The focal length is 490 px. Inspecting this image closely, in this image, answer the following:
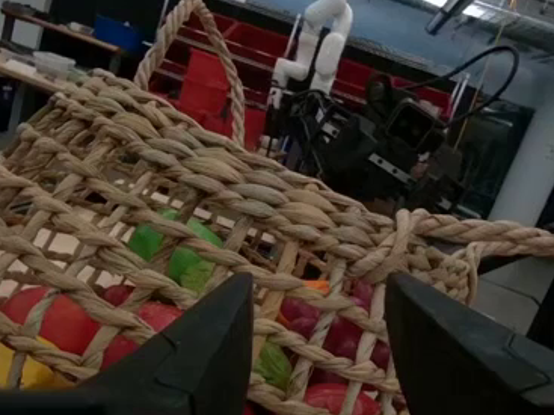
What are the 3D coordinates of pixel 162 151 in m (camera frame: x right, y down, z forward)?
(-0.040, -0.020, 0.173)

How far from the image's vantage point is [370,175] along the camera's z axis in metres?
0.57

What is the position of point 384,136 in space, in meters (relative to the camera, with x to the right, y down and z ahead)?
(0.125, -0.082, 0.568)

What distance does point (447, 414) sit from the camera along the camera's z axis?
0.252 ft

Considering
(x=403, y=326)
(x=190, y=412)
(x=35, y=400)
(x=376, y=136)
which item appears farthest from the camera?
(x=376, y=136)

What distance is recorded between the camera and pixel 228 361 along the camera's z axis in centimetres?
7.5

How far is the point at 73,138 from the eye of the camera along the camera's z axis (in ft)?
0.59

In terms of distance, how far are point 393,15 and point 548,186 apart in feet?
6.77

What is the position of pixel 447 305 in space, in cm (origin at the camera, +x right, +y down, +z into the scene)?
(3.0, 1.7, 8.6)

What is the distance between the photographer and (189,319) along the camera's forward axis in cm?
7.9

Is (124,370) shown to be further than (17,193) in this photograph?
No

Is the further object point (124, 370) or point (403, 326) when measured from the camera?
point (403, 326)

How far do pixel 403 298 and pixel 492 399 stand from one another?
0.100ft

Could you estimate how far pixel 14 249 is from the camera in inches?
6.03

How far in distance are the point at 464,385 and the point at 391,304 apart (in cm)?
3.0

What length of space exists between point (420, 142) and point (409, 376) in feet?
1.68

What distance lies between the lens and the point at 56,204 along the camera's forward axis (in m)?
0.16

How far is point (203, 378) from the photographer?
0.202 feet

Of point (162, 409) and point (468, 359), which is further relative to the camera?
point (468, 359)

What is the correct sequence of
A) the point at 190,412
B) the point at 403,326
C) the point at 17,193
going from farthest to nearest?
1. the point at 17,193
2. the point at 403,326
3. the point at 190,412

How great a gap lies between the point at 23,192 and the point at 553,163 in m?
4.89

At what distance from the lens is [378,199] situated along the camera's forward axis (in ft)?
1.89

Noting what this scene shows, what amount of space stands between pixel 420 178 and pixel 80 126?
18.00 inches
